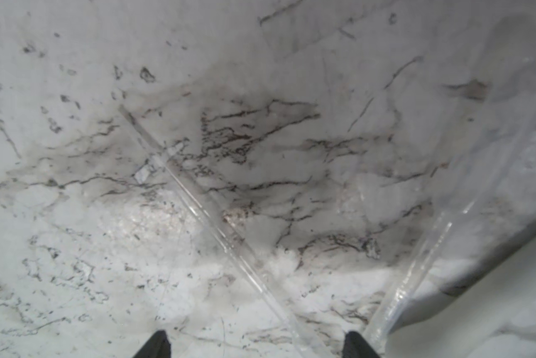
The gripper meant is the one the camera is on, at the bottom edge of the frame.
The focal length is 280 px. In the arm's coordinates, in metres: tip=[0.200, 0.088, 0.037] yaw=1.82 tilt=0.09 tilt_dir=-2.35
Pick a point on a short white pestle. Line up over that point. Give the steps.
Short white pestle: at (517, 278)
Going straight down, the gripper lands at: (257, 287)
Gap right in the image ≈ 0.097 m
Gap up in the image ≈ 0.016 m
Image right, in the arm's axes = (cos(yaw), sin(yaw)) = (cos(1.82), sin(1.82)) = (-0.247, 0.969)
Image up, in the arm's axes = (-sin(yaw), cos(yaw)) = (-0.969, -0.247)
Move = gap right · image right + gap up · image up = 0.097 · (-0.247, 0.969) + 0.016 · (-0.969, -0.247) = (-0.039, 0.090) m
Goal = tip + move = (0.200, 0.088) + (-0.039, 0.090) = (0.161, 0.178) m
Distance to move = √((-0.039)² + 0.090²) = 0.098 m
Lined up before the move (within 0.02 m)? 0.098 ≥ 0.02, so no
